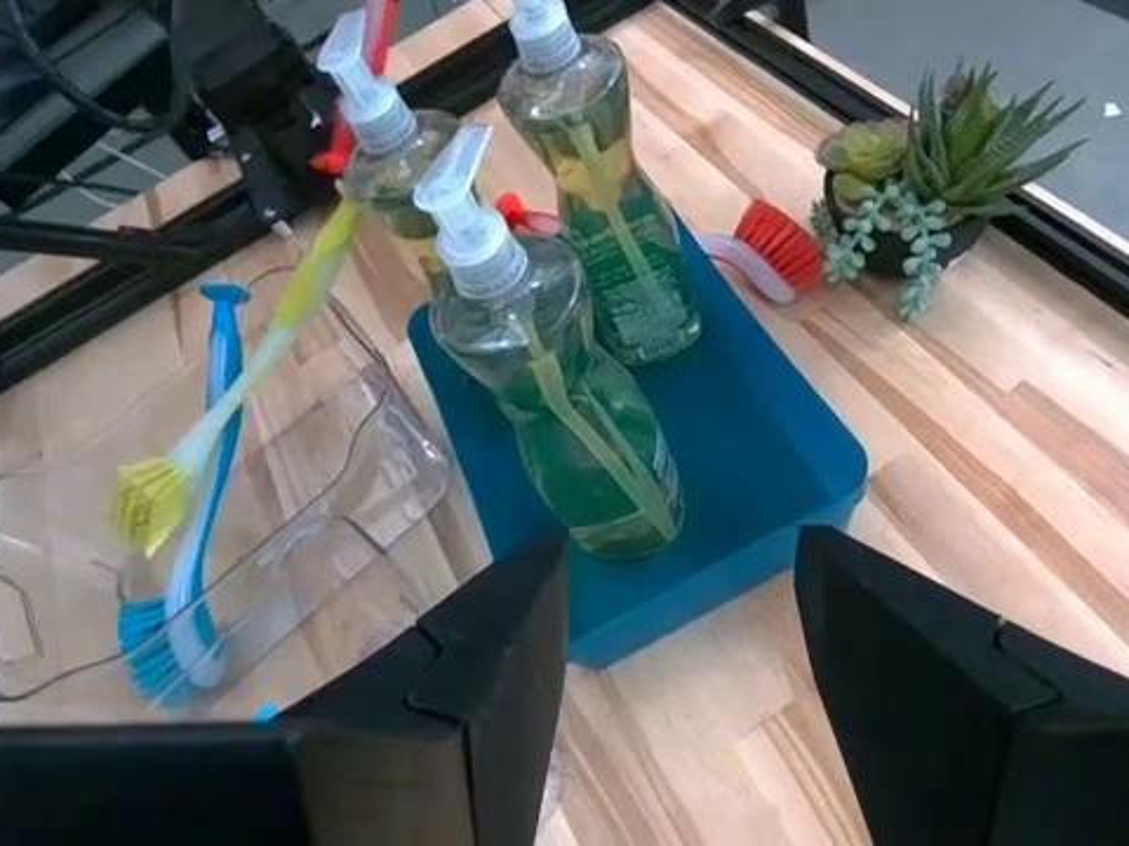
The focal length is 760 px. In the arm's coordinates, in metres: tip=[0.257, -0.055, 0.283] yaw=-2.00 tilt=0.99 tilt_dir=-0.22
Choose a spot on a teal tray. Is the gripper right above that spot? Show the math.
Teal tray: pixel (772, 459)
Going straight down, the gripper lands at: (842, 814)
Gap right in the image: about -0.011 m
Gap up in the image: about 0.184 m
Image right, in the arm's axes = (cos(yaw), sin(yaw)) = (cos(-2.00), sin(-2.00)) = (-0.416, -0.909)
Image up, in the arm's axes = (-sin(yaw), cos(yaw)) = (0.909, -0.416)
Move = gap right * image right + gap up * image up = -0.011 * (-0.416, -0.909) + 0.184 * (0.909, -0.416) = (0.172, -0.067) m
Goal = tip + move = (0.257, -0.055) + (0.172, -0.067) = (0.429, -0.122) m
Distance to move = sqrt(0.172^2 + (-0.067)^2) = 0.185 m
Lined up (within 0.02 m)? 0.185 >= 0.02, so no
